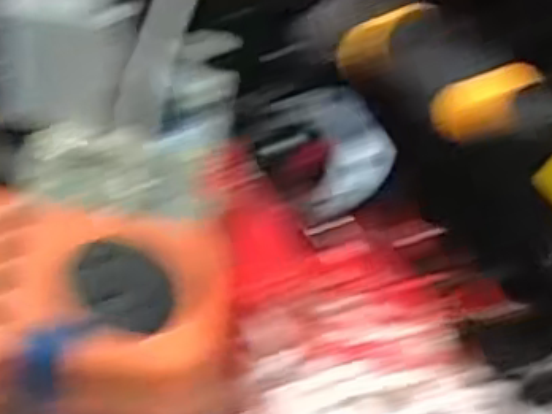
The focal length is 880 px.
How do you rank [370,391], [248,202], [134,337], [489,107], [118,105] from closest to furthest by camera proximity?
[489,107] → [134,337] → [370,391] → [248,202] → [118,105]

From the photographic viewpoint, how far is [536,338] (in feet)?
1.239

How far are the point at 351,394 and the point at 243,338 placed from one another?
43 mm

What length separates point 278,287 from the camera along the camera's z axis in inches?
13.30

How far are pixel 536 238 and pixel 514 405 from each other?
0.269 ft

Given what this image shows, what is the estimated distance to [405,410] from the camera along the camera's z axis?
316mm

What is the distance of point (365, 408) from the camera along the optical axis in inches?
12.44

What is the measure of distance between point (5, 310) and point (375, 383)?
5.37 inches

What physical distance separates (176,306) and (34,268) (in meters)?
0.047

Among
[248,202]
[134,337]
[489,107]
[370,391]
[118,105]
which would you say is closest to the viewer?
[489,107]

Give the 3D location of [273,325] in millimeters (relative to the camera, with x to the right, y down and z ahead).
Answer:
(-1, 44, 329)

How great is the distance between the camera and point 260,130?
17.21 inches

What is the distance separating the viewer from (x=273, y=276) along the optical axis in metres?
0.340

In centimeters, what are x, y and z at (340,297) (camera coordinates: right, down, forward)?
(2.4, 3.5, 34.1)

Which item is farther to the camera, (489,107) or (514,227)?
(514,227)

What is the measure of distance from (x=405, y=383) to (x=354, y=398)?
2.0 cm

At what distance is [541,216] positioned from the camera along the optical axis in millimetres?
389

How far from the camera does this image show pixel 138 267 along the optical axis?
28.2cm

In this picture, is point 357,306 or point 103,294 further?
point 357,306

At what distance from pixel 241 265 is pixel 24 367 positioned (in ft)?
0.346

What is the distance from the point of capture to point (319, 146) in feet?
1.305

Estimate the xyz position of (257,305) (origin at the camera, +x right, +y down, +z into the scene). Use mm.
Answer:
(-7, 37, 332)

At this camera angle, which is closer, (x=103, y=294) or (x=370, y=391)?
(x=103, y=294)
